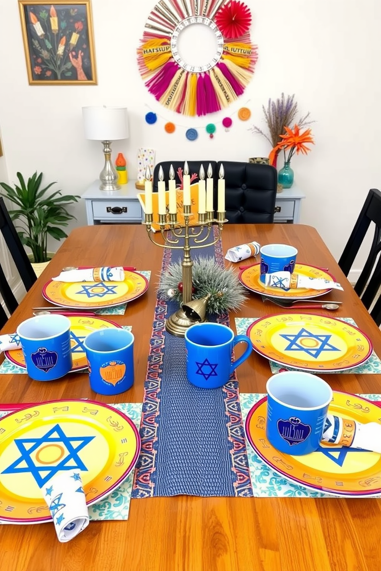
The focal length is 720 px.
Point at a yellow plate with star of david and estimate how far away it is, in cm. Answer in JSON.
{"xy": [309, 341], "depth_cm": 160.2}
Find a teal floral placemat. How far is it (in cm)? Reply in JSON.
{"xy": [125, 489], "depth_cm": 122.4}
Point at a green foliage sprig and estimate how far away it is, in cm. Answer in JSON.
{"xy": [206, 285], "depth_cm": 174.1}
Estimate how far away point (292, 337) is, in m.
1.616
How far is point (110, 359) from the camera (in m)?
1.393
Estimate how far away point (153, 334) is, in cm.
166.1
